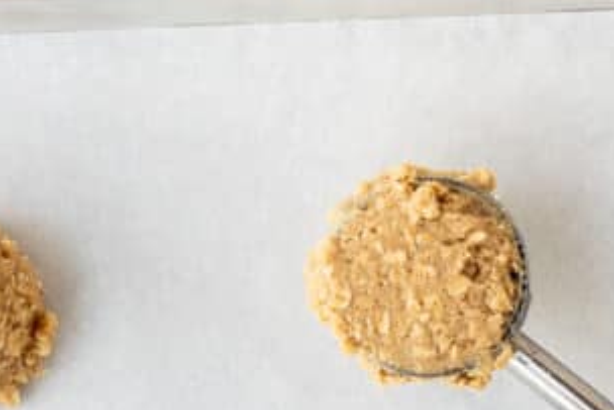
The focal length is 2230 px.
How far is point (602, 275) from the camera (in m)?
0.482
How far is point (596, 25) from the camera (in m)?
0.483
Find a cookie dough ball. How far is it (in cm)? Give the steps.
Position in the image: (421, 277)
Endpoints: (368, 182), (481, 386)
Size in pixels = √((481 - 368)² + (386 - 182)²) = 233 px
Actual size ≈ 4.7 cm
Depth = focal length × actual size / size in pixels = 2230 × 4.7 / 233 = 45.0 cm
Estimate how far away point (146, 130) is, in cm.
47.6
